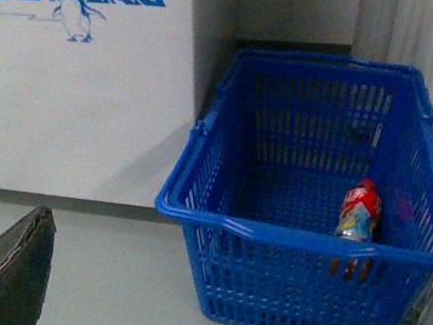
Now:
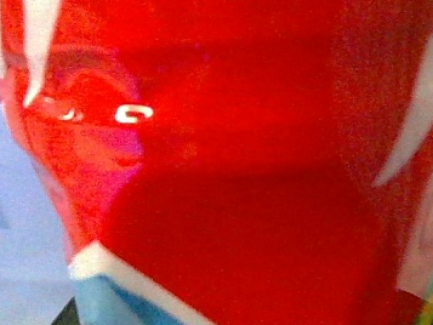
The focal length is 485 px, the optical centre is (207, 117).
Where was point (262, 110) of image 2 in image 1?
out of view
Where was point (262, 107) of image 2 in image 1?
out of view
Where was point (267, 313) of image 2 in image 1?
out of view
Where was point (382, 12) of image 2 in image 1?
out of view
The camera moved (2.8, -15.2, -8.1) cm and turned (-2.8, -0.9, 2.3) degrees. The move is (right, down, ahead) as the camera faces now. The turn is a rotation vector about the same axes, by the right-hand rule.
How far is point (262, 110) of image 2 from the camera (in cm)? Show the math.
In image 1: out of view, so can't triangulate
Depth by eye: about 6.3 cm
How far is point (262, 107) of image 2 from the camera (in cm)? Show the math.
In image 1: out of view, so can't triangulate
Depth by eye: about 6.3 cm
